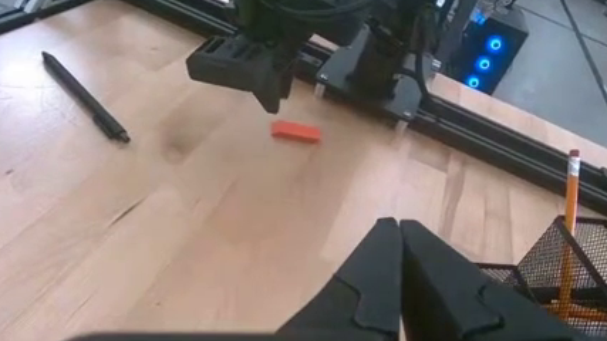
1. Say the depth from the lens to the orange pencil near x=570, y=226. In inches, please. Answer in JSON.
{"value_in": 12.6}
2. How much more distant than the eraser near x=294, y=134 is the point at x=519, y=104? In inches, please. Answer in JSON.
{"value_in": 91.9}
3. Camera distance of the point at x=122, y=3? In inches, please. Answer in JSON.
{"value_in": 23.6}
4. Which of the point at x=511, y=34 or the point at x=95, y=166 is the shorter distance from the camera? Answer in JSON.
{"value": "point at x=95, y=166"}
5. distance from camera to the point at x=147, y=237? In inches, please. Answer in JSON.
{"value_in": 13.6}
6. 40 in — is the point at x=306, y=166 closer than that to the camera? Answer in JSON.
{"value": true}
